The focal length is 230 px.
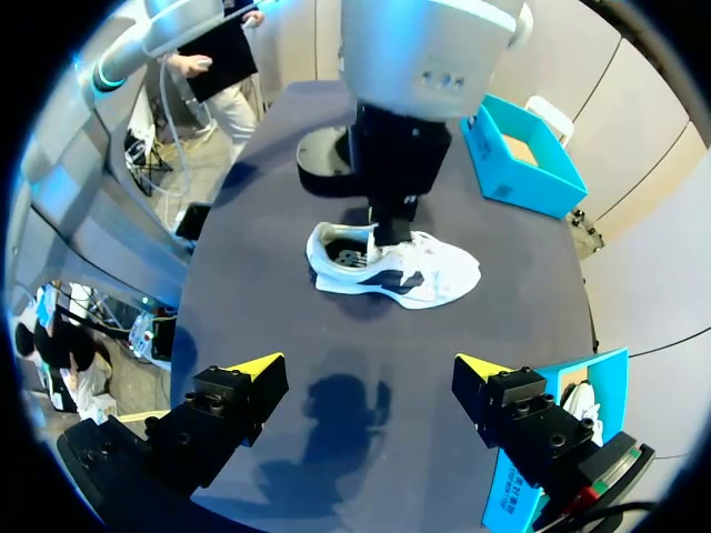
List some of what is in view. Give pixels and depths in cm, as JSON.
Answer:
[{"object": "shoe", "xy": [428, 272], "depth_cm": 34.7}]

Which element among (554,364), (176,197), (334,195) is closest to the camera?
(334,195)

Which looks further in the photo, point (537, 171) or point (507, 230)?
point (507, 230)

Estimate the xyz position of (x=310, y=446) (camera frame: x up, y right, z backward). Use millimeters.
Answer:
(-283, -98, -294)

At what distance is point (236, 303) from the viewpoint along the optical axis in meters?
0.369

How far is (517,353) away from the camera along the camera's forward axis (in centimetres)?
37.5

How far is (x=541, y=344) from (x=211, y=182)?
2.065 m

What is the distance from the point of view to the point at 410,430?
0.318 metres

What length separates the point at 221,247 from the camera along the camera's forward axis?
40.5 cm

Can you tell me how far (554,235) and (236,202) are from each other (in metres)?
0.815

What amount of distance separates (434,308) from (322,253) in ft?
0.710

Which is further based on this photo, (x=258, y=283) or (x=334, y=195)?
(x=258, y=283)

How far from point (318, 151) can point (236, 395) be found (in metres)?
0.176

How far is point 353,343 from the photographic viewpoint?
0.365 m

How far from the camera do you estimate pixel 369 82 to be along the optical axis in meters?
0.093

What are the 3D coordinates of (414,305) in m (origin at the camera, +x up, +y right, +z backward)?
(-0.055, 0.074, -0.384)

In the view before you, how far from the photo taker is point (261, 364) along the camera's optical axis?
0.090m

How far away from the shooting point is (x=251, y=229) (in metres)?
0.425
